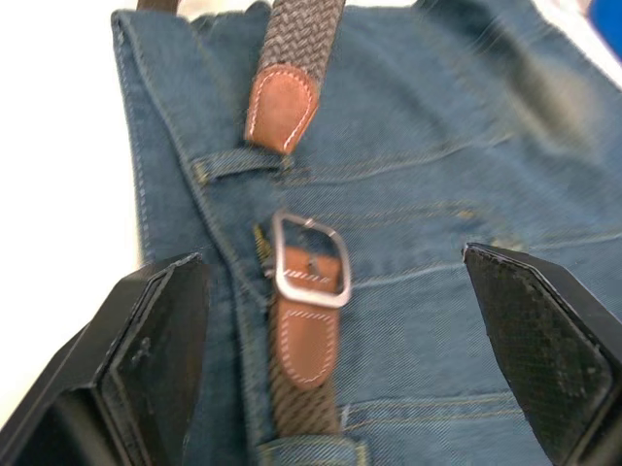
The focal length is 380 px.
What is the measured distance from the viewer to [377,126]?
0.253 metres

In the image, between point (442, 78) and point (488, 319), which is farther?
point (442, 78)

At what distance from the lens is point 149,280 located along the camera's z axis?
0.238 ft

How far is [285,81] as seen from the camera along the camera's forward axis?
0.176 metres

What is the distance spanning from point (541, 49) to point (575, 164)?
0.419 feet

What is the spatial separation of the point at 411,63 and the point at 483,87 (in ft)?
0.232

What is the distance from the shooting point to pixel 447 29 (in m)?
0.326

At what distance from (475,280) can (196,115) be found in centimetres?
15.5

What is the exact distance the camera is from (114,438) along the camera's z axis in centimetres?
5.8

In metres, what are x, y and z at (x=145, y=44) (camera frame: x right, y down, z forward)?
(-0.086, -0.096, 0.197)

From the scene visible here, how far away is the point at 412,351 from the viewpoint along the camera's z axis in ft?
0.609

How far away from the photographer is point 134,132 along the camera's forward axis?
0.588ft

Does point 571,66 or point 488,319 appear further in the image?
point 571,66

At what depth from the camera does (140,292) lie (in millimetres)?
69

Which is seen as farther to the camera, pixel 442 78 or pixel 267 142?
pixel 442 78

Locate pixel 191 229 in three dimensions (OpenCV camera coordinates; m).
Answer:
(-0.052, 0.000, 0.166)

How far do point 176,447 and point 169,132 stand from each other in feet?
0.498

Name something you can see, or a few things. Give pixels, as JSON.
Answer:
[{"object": "buckle", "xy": [309, 260]}]
